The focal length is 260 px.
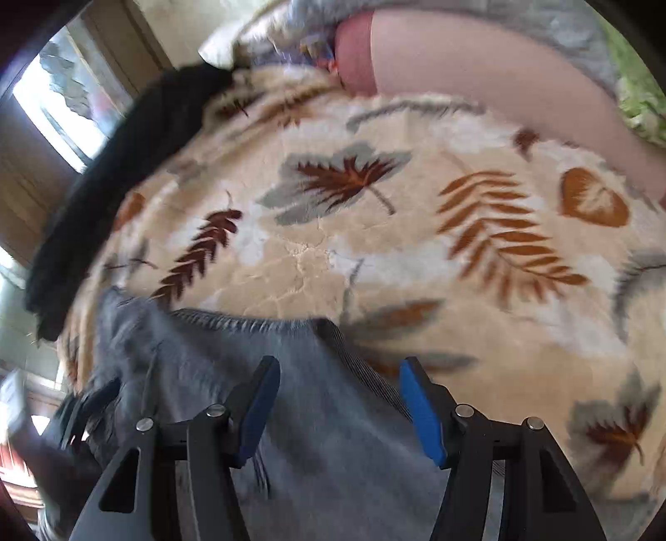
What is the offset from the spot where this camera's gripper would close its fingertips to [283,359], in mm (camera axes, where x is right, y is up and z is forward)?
(-37, -8, 35)

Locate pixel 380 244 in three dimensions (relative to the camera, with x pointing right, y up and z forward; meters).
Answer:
(0.035, 0.039, 0.203)

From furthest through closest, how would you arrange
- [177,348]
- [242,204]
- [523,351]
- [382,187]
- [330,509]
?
1. [242,204]
2. [382,187]
3. [177,348]
4. [523,351]
5. [330,509]

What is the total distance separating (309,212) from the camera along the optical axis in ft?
0.766

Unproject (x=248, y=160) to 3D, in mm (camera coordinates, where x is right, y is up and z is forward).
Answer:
(-121, 180, 302)

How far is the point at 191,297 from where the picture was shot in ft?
0.735

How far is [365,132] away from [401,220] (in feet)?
0.514

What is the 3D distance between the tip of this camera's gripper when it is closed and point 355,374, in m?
0.027

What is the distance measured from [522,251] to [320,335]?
0.176 m

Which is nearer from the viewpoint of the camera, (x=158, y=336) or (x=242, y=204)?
(x=158, y=336)

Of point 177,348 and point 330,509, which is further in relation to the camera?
point 177,348

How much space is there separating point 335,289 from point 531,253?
0.553 feet

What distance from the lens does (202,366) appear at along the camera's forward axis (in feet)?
0.536

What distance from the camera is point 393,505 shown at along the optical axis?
11.7cm

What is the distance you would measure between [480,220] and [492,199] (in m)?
0.033

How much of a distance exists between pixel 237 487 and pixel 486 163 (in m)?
0.369

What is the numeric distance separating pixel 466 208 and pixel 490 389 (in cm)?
15.2

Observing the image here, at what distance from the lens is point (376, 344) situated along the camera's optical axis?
17.2 cm

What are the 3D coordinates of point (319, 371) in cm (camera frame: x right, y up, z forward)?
(-1.1, -4.9, 15.3)

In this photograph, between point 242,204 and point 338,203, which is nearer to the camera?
point 338,203

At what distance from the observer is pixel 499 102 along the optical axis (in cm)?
25.7

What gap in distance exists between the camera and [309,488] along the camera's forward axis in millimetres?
130

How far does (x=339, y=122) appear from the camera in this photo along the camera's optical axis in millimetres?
303

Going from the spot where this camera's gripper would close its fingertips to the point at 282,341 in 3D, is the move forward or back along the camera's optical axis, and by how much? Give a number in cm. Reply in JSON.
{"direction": "forward", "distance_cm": 4.0}

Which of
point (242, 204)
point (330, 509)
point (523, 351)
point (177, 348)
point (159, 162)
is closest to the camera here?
point (330, 509)

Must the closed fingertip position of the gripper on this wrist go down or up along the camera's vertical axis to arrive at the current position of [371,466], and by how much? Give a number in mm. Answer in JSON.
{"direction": "down", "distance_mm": 72}

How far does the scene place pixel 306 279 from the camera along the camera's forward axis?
8.00 inches
